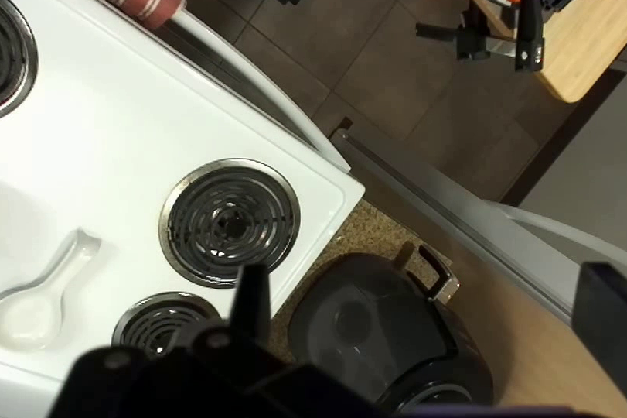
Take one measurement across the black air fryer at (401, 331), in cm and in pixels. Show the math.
Actual size ≈ 32.5 cm
Opposite edges: (290, 345), (462, 324)
Apparent size = sqrt((462 - 290)^2 + (345 - 324)^2) = 173 px
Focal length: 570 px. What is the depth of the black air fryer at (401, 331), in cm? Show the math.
Depth = focal length * actual size / apparent size = 570 * 32.5 / 173 = 107.1 cm
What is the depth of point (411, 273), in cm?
116.0
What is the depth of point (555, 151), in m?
2.409
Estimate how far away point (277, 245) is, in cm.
100.6
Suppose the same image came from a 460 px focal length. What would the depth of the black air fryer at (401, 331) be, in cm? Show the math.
Depth = focal length * actual size / apparent size = 460 * 32.5 / 173 = 86.4 cm
